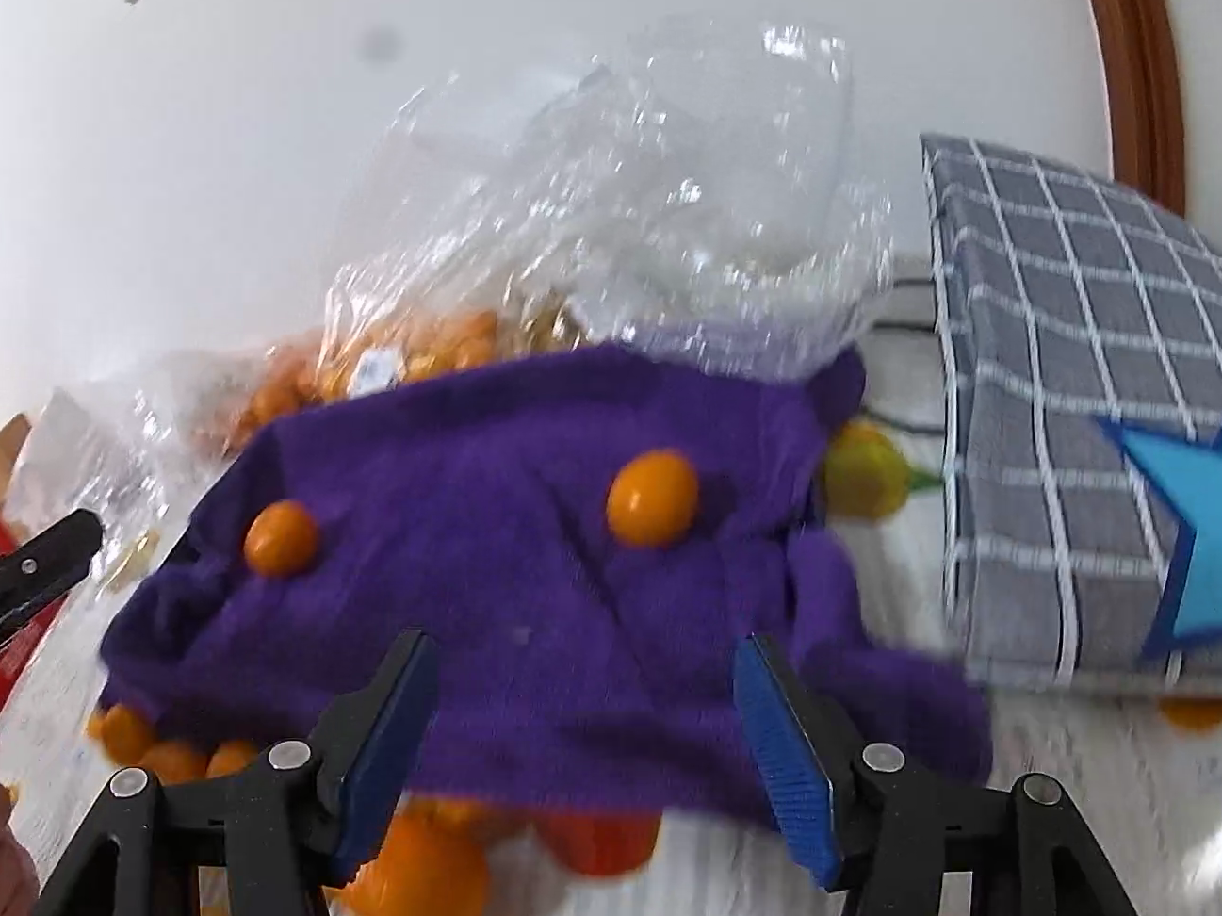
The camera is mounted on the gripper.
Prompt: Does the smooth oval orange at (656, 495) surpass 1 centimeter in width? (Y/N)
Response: Y

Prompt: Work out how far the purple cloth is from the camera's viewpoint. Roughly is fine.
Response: The purple cloth sits about 28 centimeters away.

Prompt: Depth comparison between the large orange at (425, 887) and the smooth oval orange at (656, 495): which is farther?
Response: The farther one is the smooth oval orange.

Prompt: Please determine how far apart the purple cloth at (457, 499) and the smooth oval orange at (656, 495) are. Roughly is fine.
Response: It comes to 12 centimeters.

